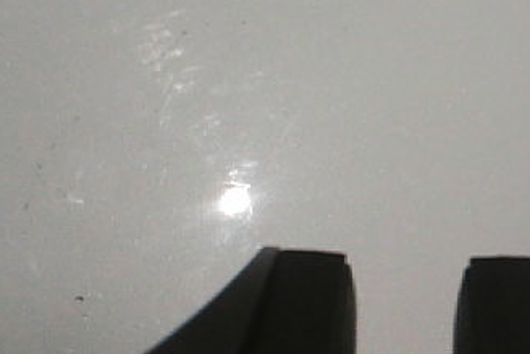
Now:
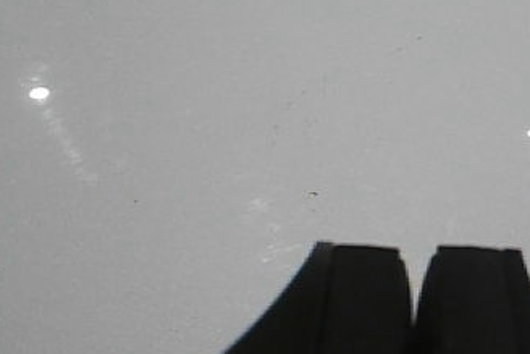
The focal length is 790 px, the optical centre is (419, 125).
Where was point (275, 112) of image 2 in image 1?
[27, 180]
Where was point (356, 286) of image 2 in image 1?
on the gripper
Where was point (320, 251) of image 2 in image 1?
on the gripper
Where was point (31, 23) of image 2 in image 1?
out of view
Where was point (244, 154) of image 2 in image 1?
out of view
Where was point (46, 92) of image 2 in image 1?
out of view
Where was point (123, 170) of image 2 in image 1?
out of view
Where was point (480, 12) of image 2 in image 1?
out of view
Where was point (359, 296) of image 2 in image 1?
on the gripper
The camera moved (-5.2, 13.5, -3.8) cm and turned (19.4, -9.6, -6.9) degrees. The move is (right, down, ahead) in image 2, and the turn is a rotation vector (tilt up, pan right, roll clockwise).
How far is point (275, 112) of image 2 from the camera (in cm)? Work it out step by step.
Match in image 1: (27, 180)
Lens distortion: small
With the camera's turn undone = (27, 180) rotated by (-19.4, 9.6, 6.9) degrees = (140, 410)
Parallax in y = 410 - 112 = 298 px
Pixels from centre = 410 - 125 = 285 px
Depth = (focal length * move down - pixels from centre * move ahead) / parallax = (790 * 13.5 - 285 * (-3.8)) / 298 = (10665 - (-1083)) / 298 = 11748 / 298 = 39.4 cm
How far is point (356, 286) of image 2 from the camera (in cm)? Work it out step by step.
Match in image 1: it moves with the camera, so can't triangulate
Estimated depth ≈ 10.2 cm
